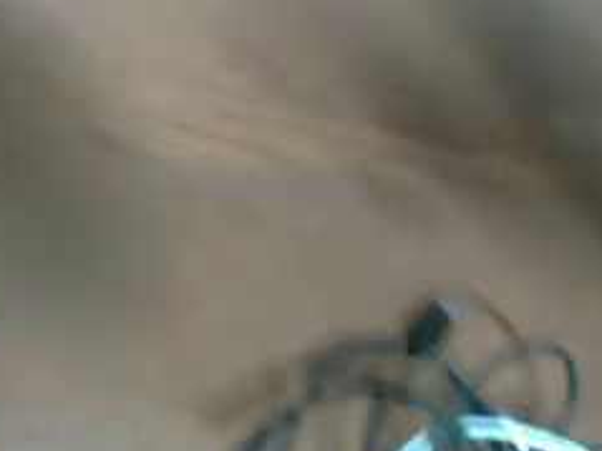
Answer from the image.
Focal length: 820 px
So how far away from us is the point at x=190, y=283 in this picture (mm)? Digits only.

381

From the camera, how far is the point at x=3, y=444 (mm)? Digits only.

318

From the viewpoint of this shot, is the point at x=512, y=180 under 300 mm away?

no

Please tell me whether the point at x=301, y=381 or the point at x=520, y=351 is farther from the camera.

point at x=520, y=351

Give me the depth of the point at x=429, y=222. Answer in mm. Digits only.

465

How far apart, point to point, are the point at x=301, y=381 and the point at x=429, y=222 (mm)? Digits only.

126

How far off is the point at x=512, y=180 from the point at x=520, y=351 (mm)? Digits only.

105

